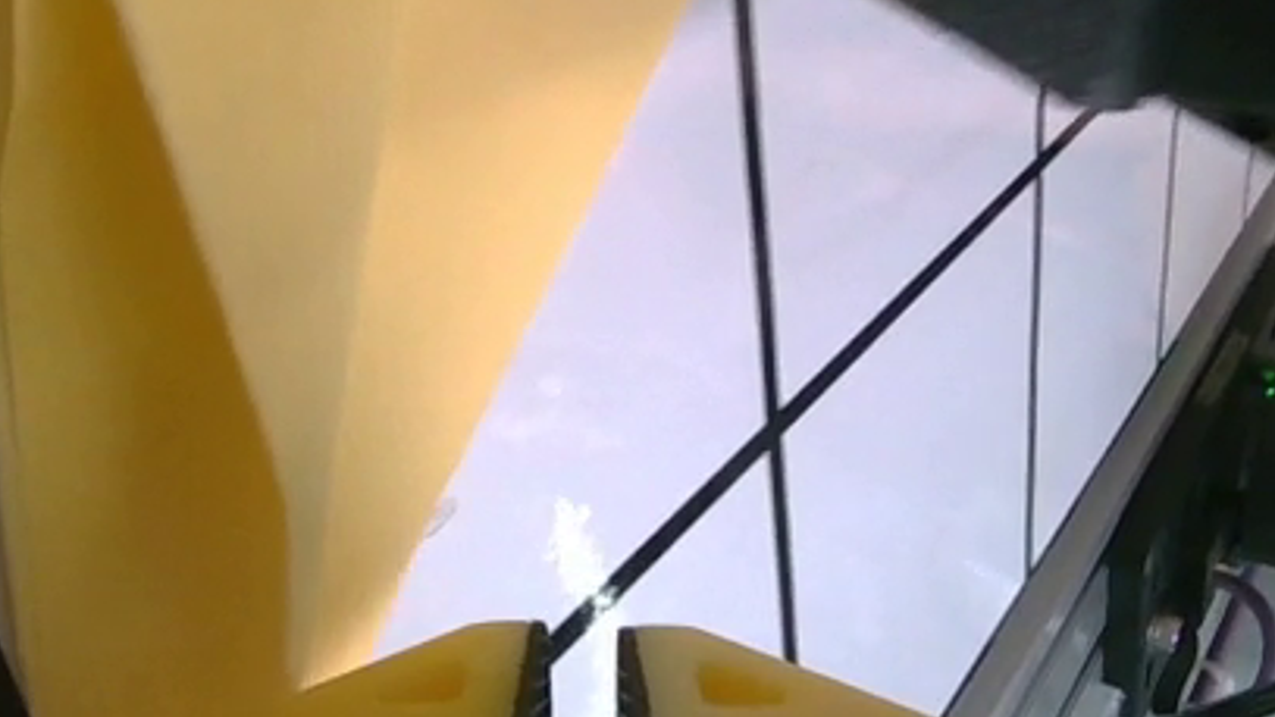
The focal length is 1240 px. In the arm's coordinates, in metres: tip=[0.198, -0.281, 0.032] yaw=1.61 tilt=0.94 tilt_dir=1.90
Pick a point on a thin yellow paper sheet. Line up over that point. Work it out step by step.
Thin yellow paper sheet: at (299, 4)
Going straight down, the gripper lands at: (356, 579)
Offset right in the picture ≈ -0.004 m
Offset up in the picture ≈ 0.050 m
Picture right, in the arm's axes = (cos(yaw), sin(yaw)) = (cos(1.61), sin(1.61)) = (-0.039, 0.999)
Picture up, in the arm's axes = (-sin(yaw), cos(yaw)) = (-0.999, -0.039)
Move = offset right × picture right + offset up × picture up = -0.004 × (-0.039, 0.999) + 0.050 × (-0.999, -0.039) = (-0.050, -0.006) m
New position = tip + move = (0.198, -0.281) + (-0.050, -0.006) = (0.148, -0.287) m
Length of the move = √((-0.050)² + (-0.006)²) = 0.050 m
Lined up already (within 0.02 m)? 0.050 ≥ 0.02, so no
